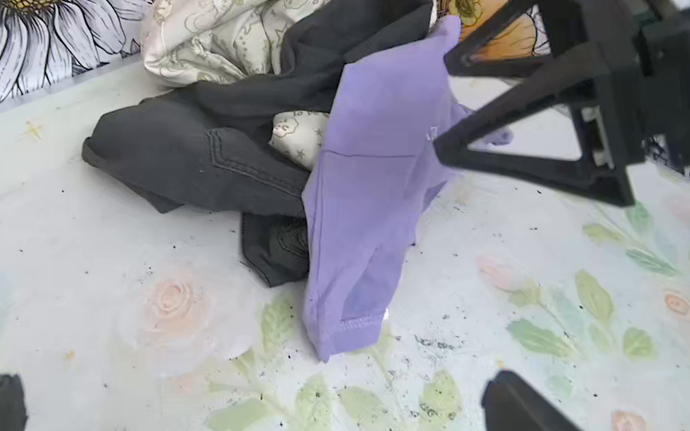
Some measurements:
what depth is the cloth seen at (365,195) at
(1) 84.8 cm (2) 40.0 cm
(2) 40.0 cm
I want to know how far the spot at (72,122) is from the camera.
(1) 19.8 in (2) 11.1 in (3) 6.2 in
(1) 19.8 in
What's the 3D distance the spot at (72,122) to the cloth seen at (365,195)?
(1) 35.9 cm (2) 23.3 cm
(1) 35.9 cm
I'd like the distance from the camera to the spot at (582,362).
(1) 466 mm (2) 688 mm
(1) 466 mm
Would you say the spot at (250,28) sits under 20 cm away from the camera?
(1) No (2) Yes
(1) No
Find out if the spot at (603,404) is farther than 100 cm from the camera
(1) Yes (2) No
(2) No
